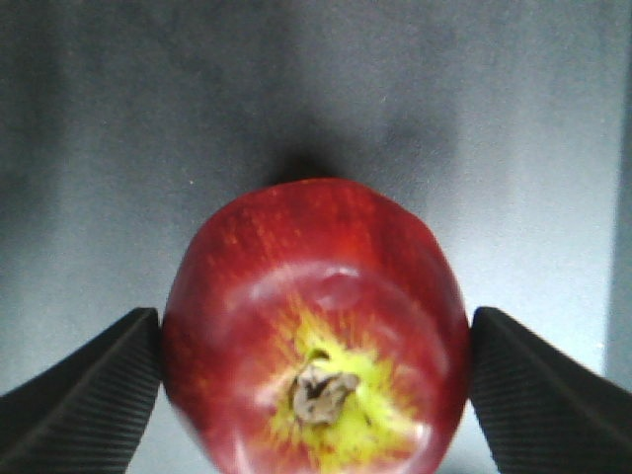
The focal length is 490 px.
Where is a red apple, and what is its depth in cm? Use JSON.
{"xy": [317, 343], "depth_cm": 9.9}
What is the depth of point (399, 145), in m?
0.167
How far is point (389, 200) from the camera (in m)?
0.118
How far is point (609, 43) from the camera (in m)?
0.164
